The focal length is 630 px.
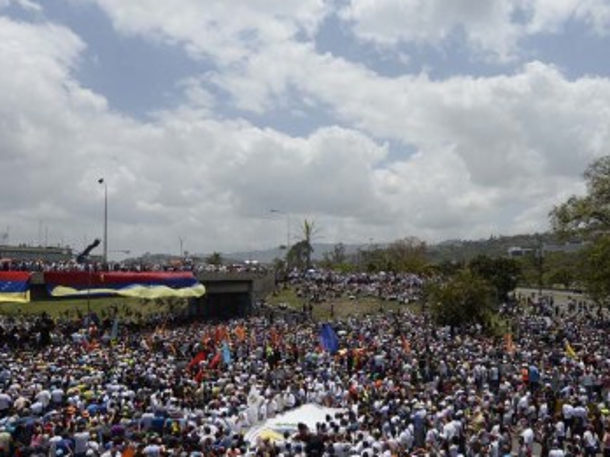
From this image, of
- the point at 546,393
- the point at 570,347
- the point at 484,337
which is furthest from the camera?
the point at 484,337

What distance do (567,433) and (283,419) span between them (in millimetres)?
7227

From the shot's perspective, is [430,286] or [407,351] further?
[430,286]

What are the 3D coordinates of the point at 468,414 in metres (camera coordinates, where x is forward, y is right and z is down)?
(17.31, 4.66, 5.30)

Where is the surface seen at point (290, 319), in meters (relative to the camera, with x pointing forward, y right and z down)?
(47.20, -1.00, 6.84)

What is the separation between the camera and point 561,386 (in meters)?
21.2

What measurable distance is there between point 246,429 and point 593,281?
83.8ft

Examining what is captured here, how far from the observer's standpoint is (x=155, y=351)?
109ft

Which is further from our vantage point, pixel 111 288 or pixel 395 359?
pixel 111 288

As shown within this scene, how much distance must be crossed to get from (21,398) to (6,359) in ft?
35.4

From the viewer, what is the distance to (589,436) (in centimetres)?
1361

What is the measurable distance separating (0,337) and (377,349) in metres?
22.7

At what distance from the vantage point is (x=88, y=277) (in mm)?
42267

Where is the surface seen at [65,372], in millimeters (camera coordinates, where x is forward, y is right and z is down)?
(24519, -8740, 5379)

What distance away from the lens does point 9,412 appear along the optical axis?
1947 centimetres

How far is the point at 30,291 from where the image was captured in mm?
40750

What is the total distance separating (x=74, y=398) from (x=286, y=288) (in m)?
46.0

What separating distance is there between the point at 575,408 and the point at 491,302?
2736 centimetres

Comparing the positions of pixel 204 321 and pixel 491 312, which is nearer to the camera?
pixel 491 312

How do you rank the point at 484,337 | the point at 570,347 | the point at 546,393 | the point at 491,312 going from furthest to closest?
the point at 491,312
the point at 484,337
the point at 570,347
the point at 546,393

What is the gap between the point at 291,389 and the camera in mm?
21807

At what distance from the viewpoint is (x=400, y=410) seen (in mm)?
17817

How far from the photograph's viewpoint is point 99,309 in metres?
64.5
